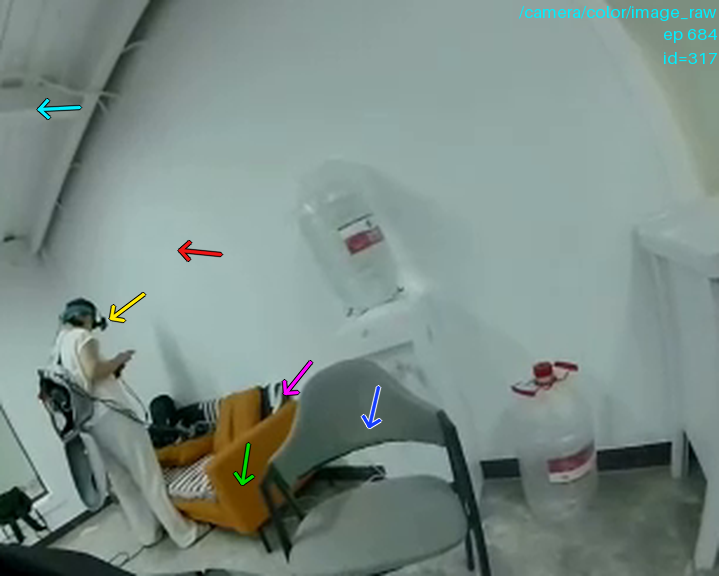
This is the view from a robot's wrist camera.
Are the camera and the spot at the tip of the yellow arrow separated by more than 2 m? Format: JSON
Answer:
{"estimate": true}
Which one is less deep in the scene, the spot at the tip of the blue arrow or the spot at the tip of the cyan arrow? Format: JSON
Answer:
{"estimate": "spot at the tip of the blue arrow"}
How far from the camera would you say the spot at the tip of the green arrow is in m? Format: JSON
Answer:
{"estimate_m": 1.31}
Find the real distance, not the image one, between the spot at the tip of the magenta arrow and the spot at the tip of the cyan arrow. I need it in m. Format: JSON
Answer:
{"estimate_m": 2.15}
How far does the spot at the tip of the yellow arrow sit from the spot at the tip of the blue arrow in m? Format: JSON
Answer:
{"estimate_m": 2.46}
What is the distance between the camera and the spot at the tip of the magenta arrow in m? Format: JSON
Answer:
{"estimate_m": 1.81}
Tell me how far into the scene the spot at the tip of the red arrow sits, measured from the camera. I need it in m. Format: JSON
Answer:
{"estimate_m": 1.94}
